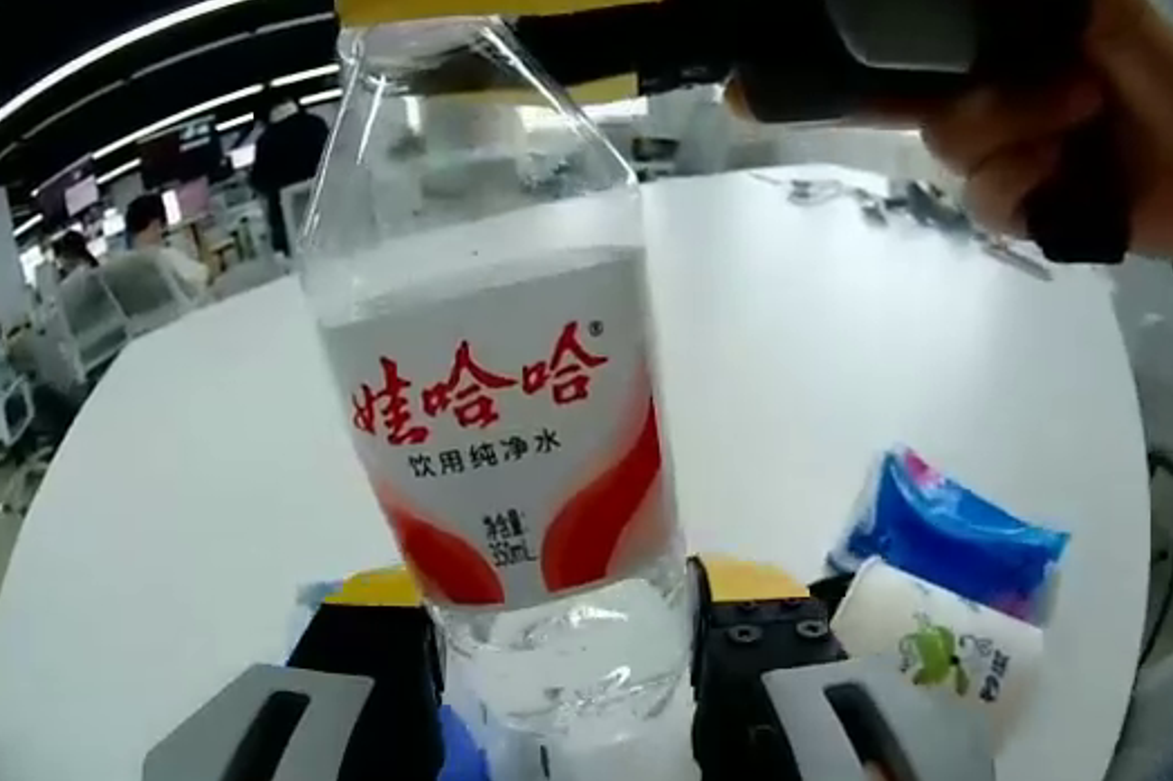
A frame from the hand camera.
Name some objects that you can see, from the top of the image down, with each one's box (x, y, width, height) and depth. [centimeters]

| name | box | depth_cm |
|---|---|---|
| computer monitor | [139, 117, 92, 74] | 216.7 |
| computer monitor | [175, 177, 36, 43] | 234.1 |
| office chair | [211, 249, 76, 52] | 201.6 |

